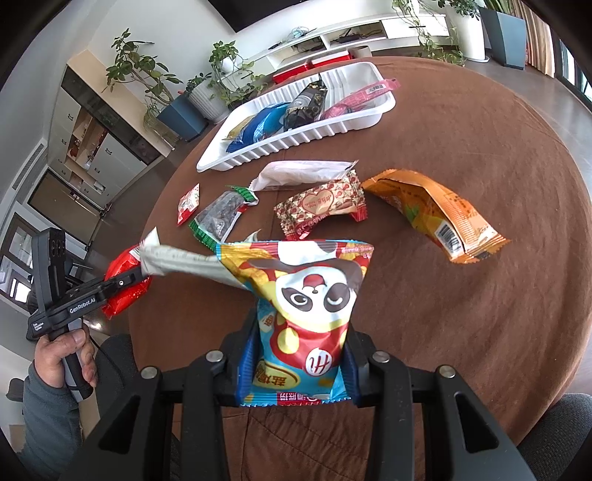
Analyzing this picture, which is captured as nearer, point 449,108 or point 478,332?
point 478,332

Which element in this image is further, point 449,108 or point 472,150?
point 449,108

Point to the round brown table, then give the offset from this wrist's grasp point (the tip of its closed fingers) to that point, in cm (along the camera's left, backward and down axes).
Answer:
(481,296), offset (-10.9, 2.9, -1.3)

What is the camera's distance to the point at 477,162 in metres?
0.134

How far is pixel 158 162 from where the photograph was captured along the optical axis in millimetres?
2724

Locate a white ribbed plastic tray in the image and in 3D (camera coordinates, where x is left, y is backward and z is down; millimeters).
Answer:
(296,137), at (0, -231, -135)

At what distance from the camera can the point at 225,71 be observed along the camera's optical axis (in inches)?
61.07

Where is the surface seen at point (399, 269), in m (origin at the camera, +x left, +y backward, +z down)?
(-0.065, -0.134, 0.008)

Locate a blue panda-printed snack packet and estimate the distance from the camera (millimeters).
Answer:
(300, 318), 84 millimeters

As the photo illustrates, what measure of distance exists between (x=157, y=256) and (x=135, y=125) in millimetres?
3253

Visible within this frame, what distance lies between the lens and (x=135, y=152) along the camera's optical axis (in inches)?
98.22

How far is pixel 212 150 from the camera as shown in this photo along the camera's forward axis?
307 millimetres

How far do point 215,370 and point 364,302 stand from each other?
0.099 meters

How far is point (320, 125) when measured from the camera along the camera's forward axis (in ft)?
0.667

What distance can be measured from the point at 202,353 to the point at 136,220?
262.3 centimetres

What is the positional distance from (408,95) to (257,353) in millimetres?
322

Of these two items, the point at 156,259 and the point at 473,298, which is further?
the point at 156,259

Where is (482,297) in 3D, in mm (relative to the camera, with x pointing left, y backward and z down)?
(-111, -100, 24)

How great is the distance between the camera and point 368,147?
0.196 m

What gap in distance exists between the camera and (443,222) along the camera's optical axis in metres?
0.094
